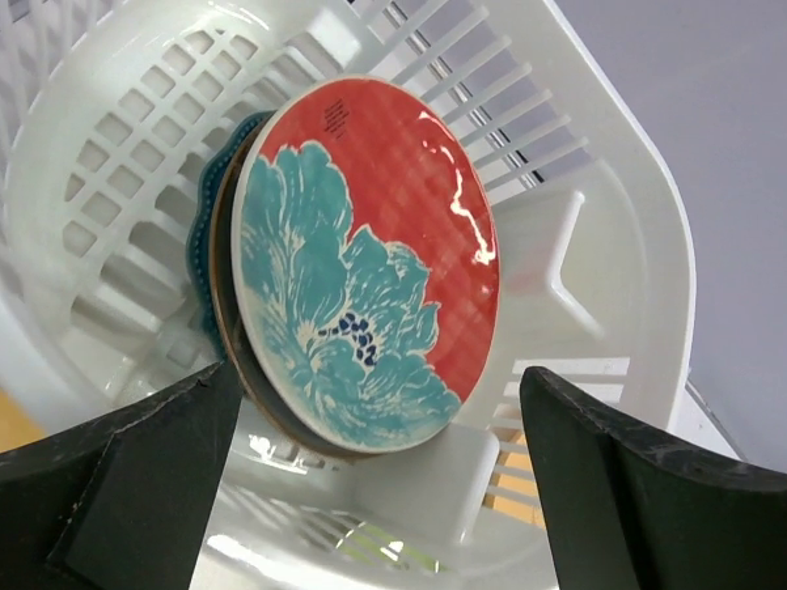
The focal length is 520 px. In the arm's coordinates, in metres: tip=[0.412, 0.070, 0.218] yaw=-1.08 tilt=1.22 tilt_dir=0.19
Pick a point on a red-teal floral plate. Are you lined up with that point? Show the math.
Red-teal floral plate: at (367, 255)
Where the gripper would land, going straight down: (180, 405)
Error right in the image ≈ 0.075 m
Error up in the image ≈ 0.086 m
Image right, in the arm's axes = (cos(yaw), sin(yaw)) = (cos(-1.08), sin(-1.08)) = (0.471, -0.882)
Image up, in the arm's axes = (-sin(yaw), cos(yaw)) = (0.882, 0.471)
Move = error right * image right + error up * image up = 0.075 * (0.471, -0.882) + 0.086 * (0.882, 0.471) = (0.111, -0.026) m
New position = tip + move = (0.412, 0.070) + (0.111, -0.026) = (0.523, 0.044) m
Length of the move = sqrt(0.111^2 + (-0.026)^2) = 0.114 m
Lined up (within 0.02 m)? 0.114 >= 0.02, so no
